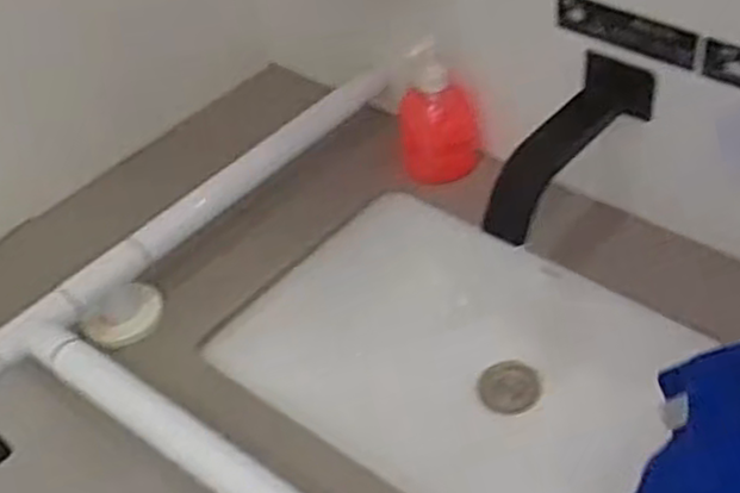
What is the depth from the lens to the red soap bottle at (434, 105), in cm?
97.9
